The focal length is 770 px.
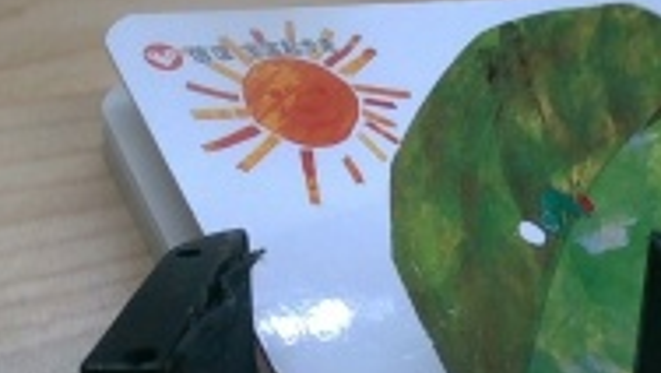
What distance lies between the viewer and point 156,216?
5.38 inches

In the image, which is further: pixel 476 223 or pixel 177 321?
pixel 476 223

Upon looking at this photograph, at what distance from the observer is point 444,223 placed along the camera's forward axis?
5.32 inches

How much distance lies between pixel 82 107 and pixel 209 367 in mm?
99

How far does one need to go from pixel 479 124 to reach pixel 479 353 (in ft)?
0.209

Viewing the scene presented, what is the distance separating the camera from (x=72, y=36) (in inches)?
6.83

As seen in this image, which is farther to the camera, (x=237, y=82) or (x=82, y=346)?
(x=237, y=82)

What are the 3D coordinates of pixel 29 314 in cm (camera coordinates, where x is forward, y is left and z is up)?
(12.9, 5.0, -2.2)

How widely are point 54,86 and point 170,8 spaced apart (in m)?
0.038

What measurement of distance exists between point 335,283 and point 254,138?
0.038 m

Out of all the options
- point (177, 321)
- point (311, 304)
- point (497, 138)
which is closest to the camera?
point (177, 321)

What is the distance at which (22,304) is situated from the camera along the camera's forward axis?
13.0 centimetres

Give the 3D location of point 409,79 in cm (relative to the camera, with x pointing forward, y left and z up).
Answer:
(16.8, -1.7, 2.3)

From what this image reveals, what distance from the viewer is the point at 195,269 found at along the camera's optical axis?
8.8 centimetres

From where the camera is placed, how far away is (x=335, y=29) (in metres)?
0.173

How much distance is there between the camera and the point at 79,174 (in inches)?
5.91

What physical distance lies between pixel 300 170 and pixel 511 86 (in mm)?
63

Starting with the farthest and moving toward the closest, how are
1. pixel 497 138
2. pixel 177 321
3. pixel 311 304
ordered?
pixel 497 138 > pixel 311 304 > pixel 177 321

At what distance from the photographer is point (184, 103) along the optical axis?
14.2 cm

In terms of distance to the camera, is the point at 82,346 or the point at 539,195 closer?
the point at 82,346

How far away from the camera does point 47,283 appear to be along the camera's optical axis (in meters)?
0.134

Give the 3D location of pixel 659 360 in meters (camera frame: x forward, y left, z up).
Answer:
(0.089, -0.040, -0.021)

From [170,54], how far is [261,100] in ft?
0.063
